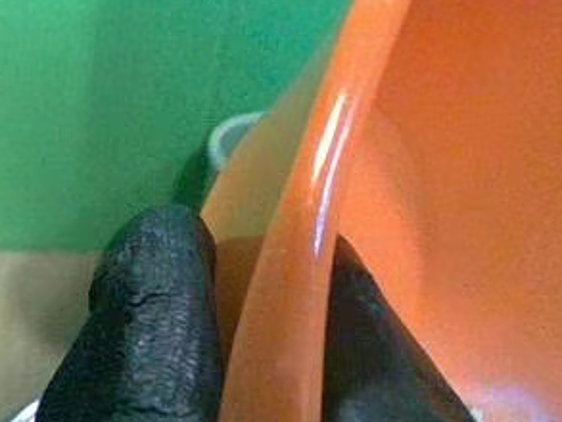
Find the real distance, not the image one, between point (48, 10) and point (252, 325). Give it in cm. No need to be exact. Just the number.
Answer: 28
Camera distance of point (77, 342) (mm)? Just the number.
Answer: 67
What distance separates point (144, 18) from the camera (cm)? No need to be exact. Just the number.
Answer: 33
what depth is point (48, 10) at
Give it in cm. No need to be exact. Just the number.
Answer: 31
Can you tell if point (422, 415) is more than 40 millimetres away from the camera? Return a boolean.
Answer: True
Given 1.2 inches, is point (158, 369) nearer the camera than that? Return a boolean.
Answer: False
